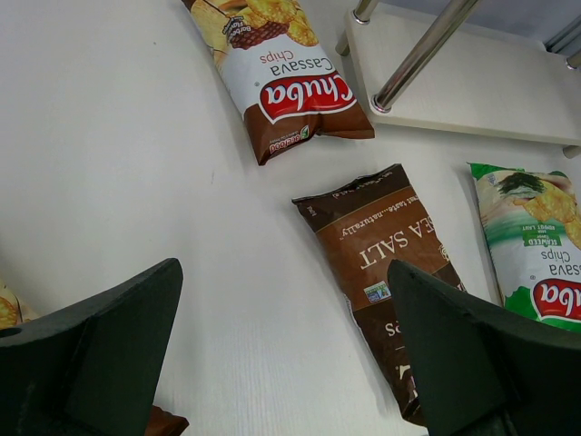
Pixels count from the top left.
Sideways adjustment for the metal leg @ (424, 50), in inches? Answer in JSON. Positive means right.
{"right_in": 5.7}
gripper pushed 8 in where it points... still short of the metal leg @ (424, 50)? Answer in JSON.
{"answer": true}
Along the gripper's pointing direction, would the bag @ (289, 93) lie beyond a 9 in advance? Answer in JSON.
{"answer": true}
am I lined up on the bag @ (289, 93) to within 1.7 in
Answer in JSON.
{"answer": false}
